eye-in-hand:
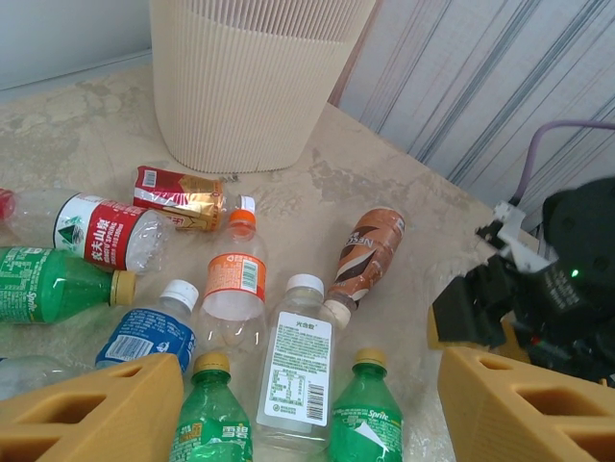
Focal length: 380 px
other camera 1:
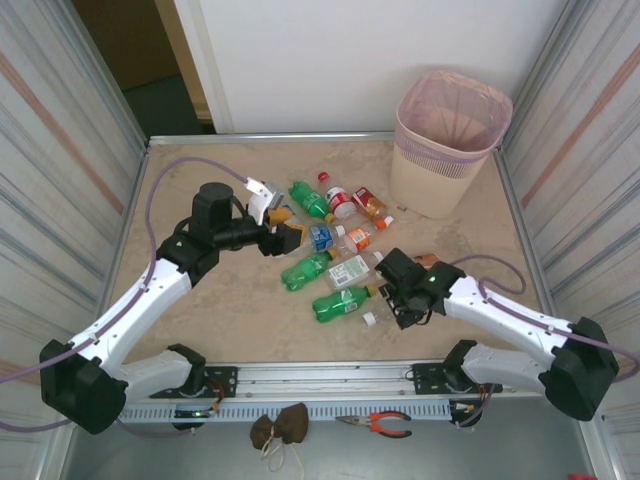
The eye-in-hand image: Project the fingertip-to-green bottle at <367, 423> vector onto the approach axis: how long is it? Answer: 0.127 m from the fingertips.
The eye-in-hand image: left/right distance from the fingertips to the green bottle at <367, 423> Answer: Close to 0.048 m to the right.
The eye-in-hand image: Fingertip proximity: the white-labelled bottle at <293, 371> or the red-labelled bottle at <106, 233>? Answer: The white-labelled bottle is the nearer one.
